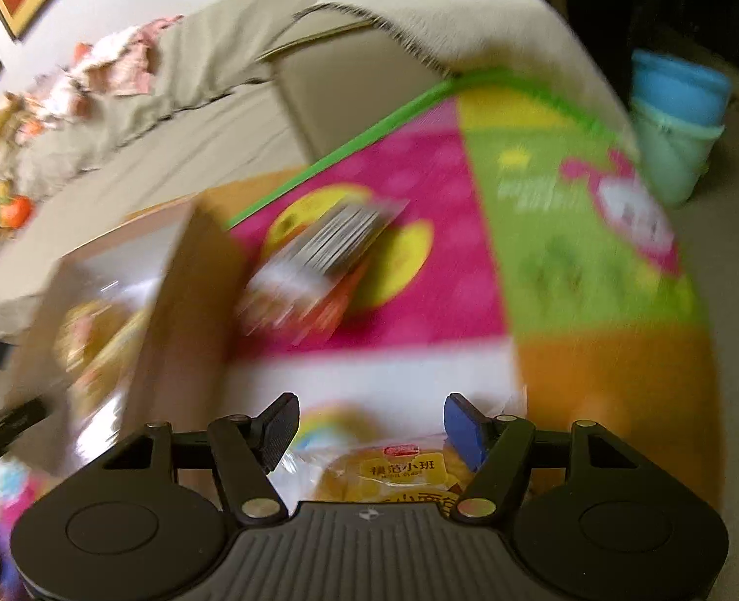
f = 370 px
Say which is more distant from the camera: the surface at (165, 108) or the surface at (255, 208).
The surface at (165, 108)
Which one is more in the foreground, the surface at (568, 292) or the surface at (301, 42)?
The surface at (568, 292)
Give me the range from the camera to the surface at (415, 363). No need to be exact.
18cm
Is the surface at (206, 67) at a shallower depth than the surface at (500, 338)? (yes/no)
No
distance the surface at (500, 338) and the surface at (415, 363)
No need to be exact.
4cm
